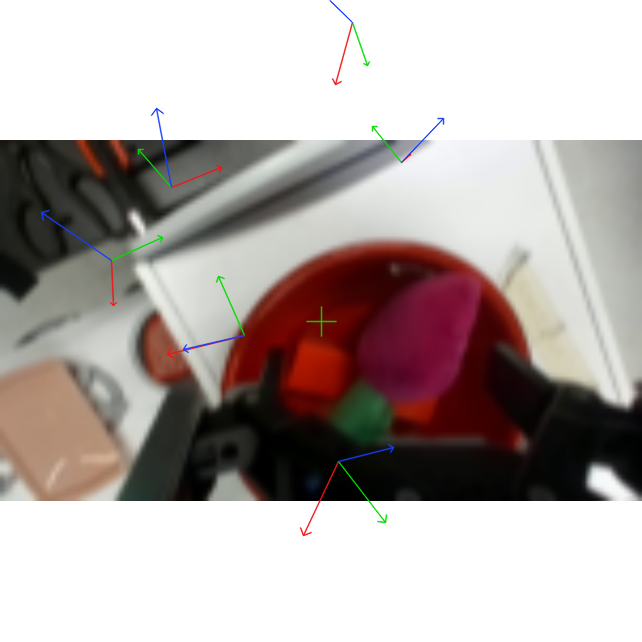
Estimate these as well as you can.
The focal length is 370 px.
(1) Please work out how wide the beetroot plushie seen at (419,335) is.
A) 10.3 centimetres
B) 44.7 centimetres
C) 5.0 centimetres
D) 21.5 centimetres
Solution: C
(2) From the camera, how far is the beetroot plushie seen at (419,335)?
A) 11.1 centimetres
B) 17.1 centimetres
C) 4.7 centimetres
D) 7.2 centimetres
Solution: B
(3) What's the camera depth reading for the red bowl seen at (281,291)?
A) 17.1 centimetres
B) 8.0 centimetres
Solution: A
